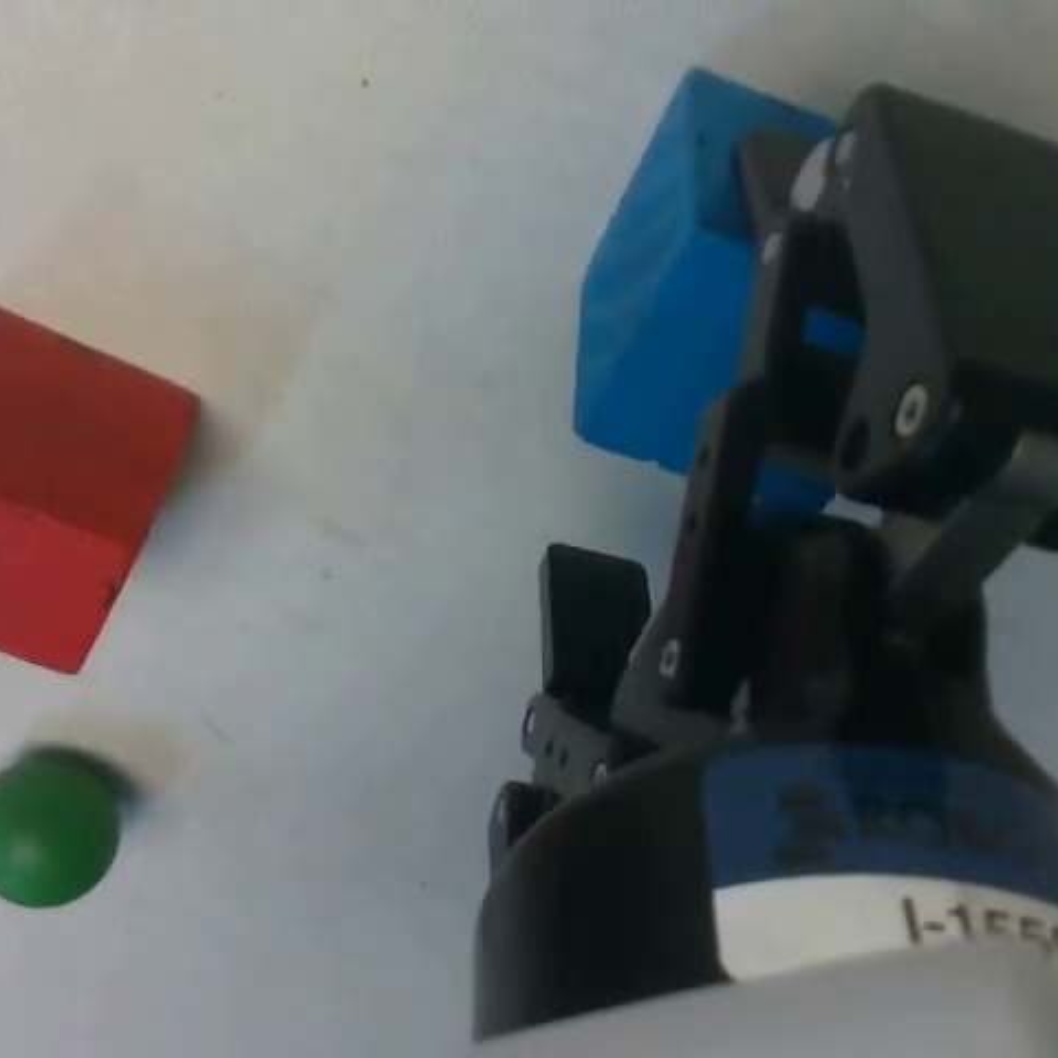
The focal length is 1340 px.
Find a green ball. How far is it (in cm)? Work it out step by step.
Position in the image: (45, 829)
Endpoints: (17, 905), (74, 747)
Size in pixels = sqrt((74 - 17)**2 + (905 - 747)**2) = 168 px
Physical size ~ 4.8 cm
Distance from the camera = focal length * physical size / size in pixels = 1340 * 4.8 / 168 = 38.3 cm
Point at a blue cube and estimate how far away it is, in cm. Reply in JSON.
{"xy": [677, 298], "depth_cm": 21.4}
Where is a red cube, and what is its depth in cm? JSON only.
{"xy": [23, 483], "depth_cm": 26.4}
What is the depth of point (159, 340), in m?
0.292
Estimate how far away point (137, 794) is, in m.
0.426
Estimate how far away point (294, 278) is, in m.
0.277
